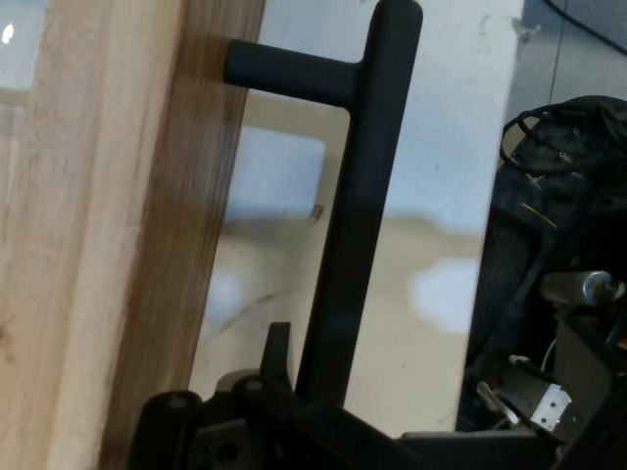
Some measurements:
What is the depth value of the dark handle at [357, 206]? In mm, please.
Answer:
It's roughly 168 mm from the lens.
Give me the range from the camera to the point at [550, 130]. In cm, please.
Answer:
I'd estimate 68.7 cm.
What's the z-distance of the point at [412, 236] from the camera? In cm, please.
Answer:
It's about 24.8 cm away.
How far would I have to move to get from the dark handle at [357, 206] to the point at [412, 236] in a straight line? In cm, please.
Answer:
8.5 cm or so.
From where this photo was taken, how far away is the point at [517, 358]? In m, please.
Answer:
I'd estimate 0.567 m.
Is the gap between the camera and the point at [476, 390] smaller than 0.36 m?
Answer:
No.
